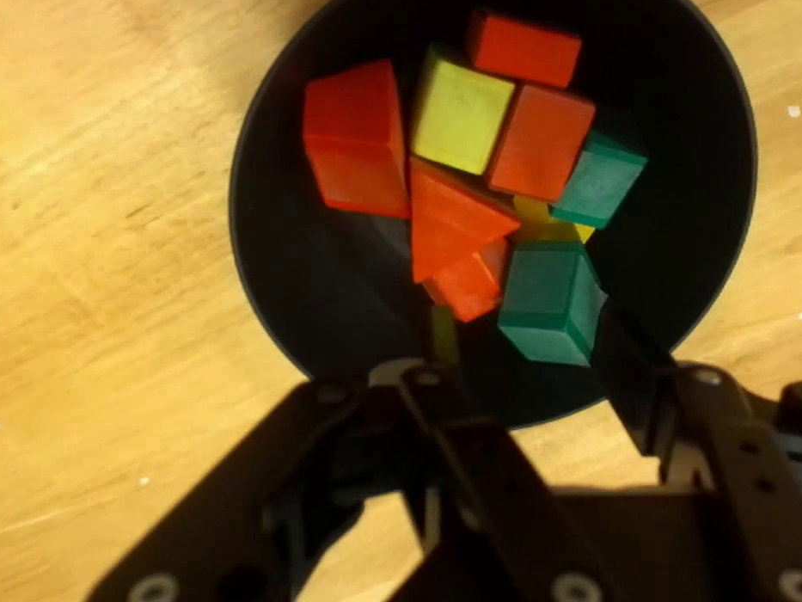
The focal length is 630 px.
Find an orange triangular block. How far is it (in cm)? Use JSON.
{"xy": [456, 219], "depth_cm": 22.6}
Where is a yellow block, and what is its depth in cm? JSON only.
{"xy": [462, 115], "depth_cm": 20.7}
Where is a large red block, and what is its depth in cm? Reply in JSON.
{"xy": [357, 138], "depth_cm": 20.2}
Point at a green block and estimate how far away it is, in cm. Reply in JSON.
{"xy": [550, 301], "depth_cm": 22.4}
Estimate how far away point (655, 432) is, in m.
0.135
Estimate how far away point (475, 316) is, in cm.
25.0
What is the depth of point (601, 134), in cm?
22.0
